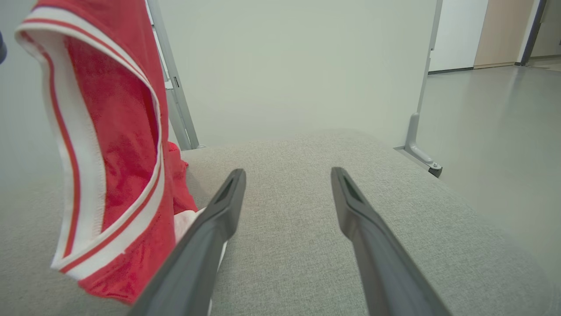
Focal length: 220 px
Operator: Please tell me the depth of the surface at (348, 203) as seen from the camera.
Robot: 84 millimeters
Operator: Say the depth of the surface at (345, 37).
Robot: 780 millimeters
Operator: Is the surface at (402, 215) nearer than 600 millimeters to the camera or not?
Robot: yes
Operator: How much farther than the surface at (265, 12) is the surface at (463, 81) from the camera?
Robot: 1877 millimeters
